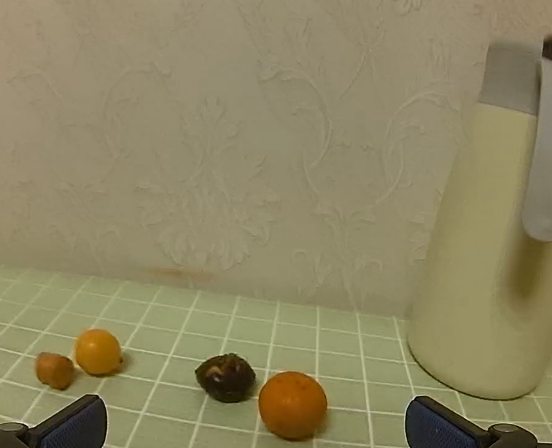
closest to cam between the spot at pixel 417,404 and the cream thermos jug near 509,234?
Answer:
spot at pixel 417,404
Find the distance between the pale green checked cloth near 196,307 and the camera. In inches, please. Number only.
Answer:
16.0
If you measured straight from the cream thermos jug near 509,234 to the pale green checked cloth near 196,307 with a ruler, what would you get? In inches, please. Number only.
Answer:
10.6
Depth of the spot at pixel 415,205 from the viewer? In inches, please. Number only.
Answer:
16.6
